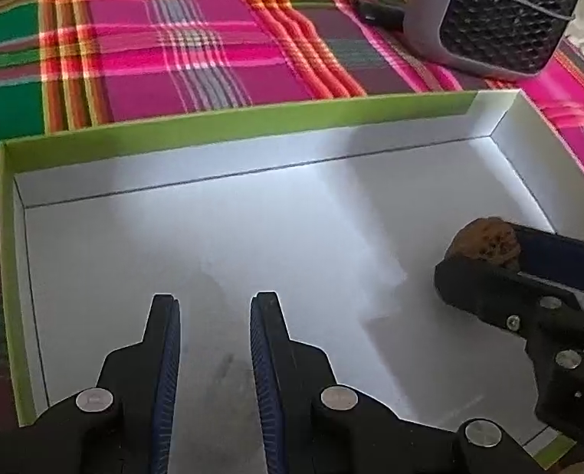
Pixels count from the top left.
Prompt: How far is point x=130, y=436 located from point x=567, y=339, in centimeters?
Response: 10.9 cm

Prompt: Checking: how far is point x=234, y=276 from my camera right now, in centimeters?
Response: 16.0 cm

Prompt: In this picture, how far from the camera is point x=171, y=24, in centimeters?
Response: 23.4 cm

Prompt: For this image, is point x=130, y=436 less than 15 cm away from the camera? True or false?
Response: true

